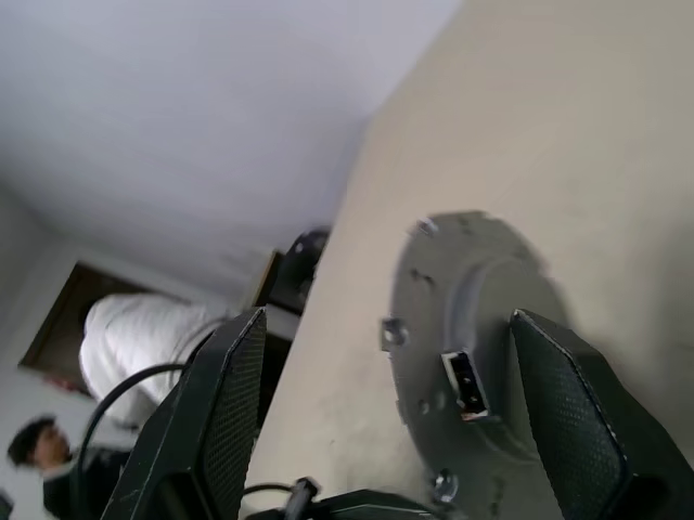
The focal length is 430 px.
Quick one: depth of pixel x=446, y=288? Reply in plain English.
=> The picture puts pixel x=446, y=288 at a depth of 10.0 centimeters.
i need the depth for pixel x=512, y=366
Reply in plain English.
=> Relative to the camera, pixel x=512, y=366 sits at a depth of 10.0 centimeters.
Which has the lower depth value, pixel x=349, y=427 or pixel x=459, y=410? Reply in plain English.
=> Looking at pixel x=349, y=427 and pixel x=459, y=410, the camera sits closer to pixel x=459, y=410.
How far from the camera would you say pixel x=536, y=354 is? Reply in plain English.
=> Seen from the camera, pixel x=536, y=354 lies at a depth of 8.7 centimeters.
